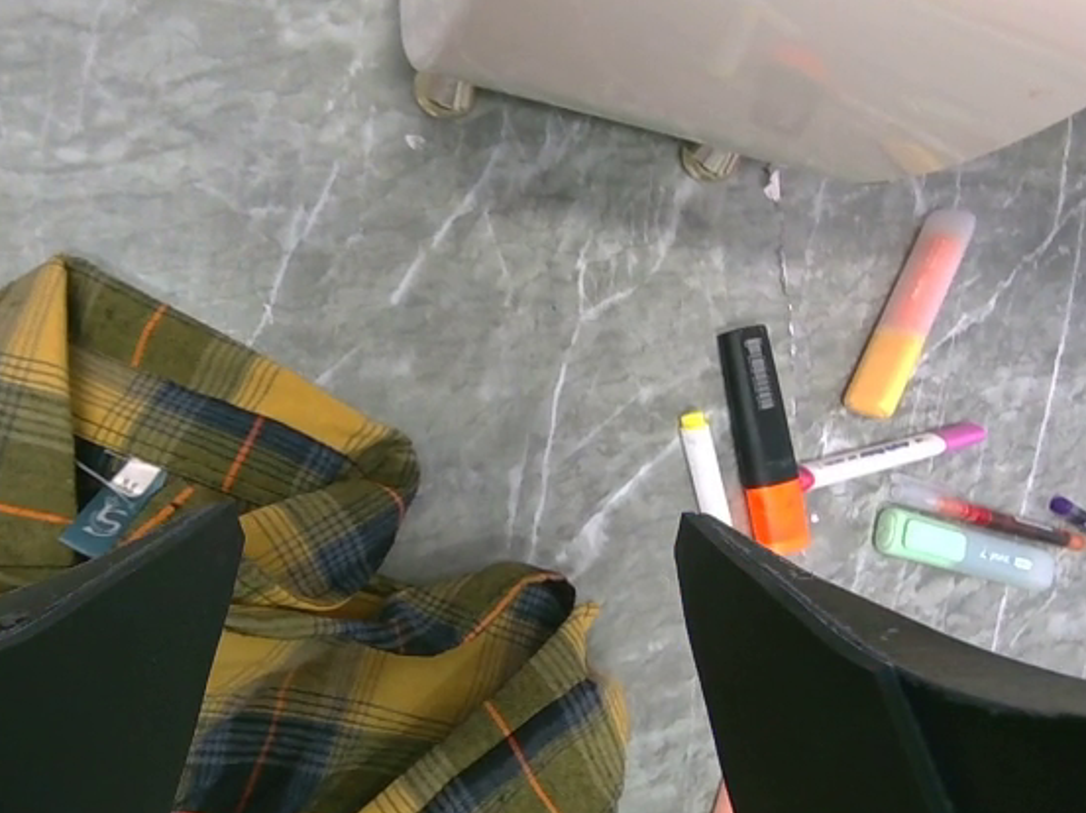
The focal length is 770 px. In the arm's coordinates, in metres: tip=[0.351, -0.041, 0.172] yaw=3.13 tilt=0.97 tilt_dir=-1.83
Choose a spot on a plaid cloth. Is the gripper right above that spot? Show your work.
Plaid cloth: at (403, 743)
Going straight down, the gripper lands at: (352, 502)
Offset right in the picture ≈ 0.024 m
Offset up in the picture ≈ -0.091 m
Picture right, in the arm's axes = (cos(yaw), sin(yaw)) = (cos(3.13), sin(3.13)) = (-1.000, 0.012)
Picture up, in the arm's axes = (-sin(yaw), cos(yaw)) = (-0.012, -1.000)
Move = offset right · picture right + offset up · picture up = 0.024 · (-1.000, 0.012) + (-0.091) · (-0.012, -1.000) = (-0.023, 0.091) m
Goal = tip + move = (0.351, -0.041) + (-0.023, 0.091) = (0.328, 0.050) m
Distance to move = √((-0.023)² + 0.091²) = 0.094 m
Lined up (within 0.02 m)? 0.094 ≥ 0.02, so no
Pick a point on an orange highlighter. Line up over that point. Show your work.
Orange highlighter: at (892, 352)
Going straight down, the gripper lands at: (352, 502)
Offset right in the picture ≈ 0.263 m
Offset up in the picture ≈ 0.070 m
Picture right, in the arm's axes = (cos(yaw), sin(yaw)) = (cos(3.13), sin(3.13)) = (-1.000, 0.012)
Picture up, in the arm's axes = (-sin(yaw), cos(yaw)) = (-0.012, -1.000)
Move = offset right · picture right + offset up · picture up = 0.263 · (-1.000, 0.012) + 0.070 · (-0.012, -1.000) = (-0.264, -0.067) m
Goal = tip + move = (0.351, -0.041) + (-0.264, -0.067) = (0.087, -0.108) m
Distance to move = √((-0.264)² + (-0.067)²) = 0.272 m
Lined up to begin with (within 0.02 m)? 0.272 ≥ 0.02, so no
